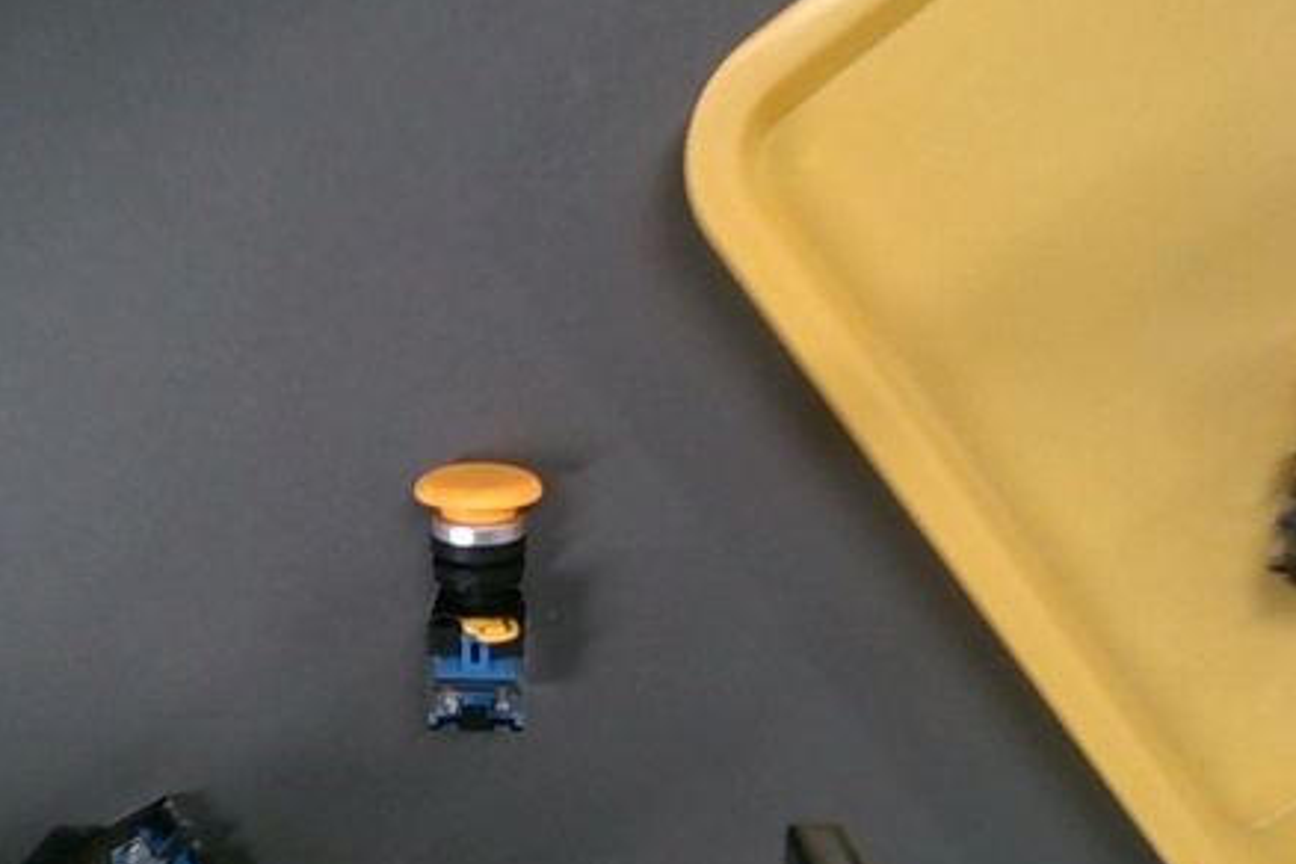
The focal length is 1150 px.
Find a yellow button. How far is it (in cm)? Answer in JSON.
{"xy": [477, 495], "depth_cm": 34.0}
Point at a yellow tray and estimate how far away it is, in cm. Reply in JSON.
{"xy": [1069, 179], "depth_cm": 33.6}
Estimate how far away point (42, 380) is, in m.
0.367
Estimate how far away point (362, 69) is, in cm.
34.1
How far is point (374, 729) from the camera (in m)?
0.391
